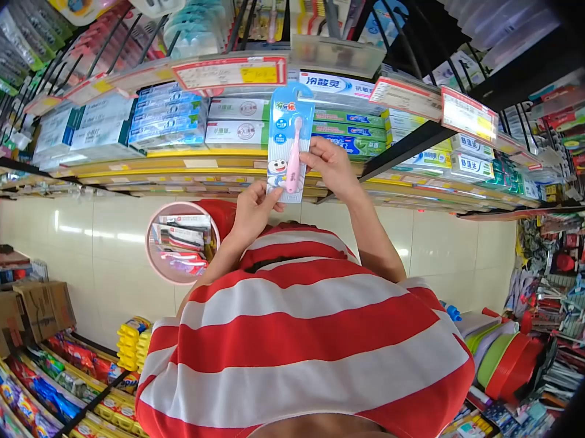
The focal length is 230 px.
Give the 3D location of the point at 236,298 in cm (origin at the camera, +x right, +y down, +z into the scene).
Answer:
(-6.3, 9.2, 24.2)

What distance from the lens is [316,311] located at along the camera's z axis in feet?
0.754

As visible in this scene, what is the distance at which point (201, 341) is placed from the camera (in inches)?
7.58

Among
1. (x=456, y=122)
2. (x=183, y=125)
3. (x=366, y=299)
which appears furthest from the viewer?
(x=183, y=125)

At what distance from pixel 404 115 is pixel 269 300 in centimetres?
52.0

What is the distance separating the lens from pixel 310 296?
0.251 metres

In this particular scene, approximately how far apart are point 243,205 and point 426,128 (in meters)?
0.337

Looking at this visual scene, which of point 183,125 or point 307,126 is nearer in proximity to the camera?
point 307,126

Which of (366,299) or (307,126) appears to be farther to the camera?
(307,126)

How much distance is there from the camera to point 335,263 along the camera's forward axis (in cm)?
31.9

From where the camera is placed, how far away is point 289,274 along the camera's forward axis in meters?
0.299

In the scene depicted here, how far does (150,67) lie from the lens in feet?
0.453

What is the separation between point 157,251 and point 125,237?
0.954 metres

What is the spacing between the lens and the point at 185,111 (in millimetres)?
420

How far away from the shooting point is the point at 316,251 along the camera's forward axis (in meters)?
0.416

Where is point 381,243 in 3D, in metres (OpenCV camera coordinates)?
(0.153, 0.042, 0.362)

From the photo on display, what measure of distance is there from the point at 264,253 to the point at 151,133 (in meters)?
0.373

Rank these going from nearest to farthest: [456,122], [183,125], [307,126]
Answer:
[456,122] < [307,126] < [183,125]

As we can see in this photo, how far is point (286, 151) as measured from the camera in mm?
350

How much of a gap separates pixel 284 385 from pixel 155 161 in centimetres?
62.0

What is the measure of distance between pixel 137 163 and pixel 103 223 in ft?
4.304

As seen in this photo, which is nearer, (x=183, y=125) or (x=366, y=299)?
(x=366, y=299)

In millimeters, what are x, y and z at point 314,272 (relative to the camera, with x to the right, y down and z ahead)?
(30, 73, 302)
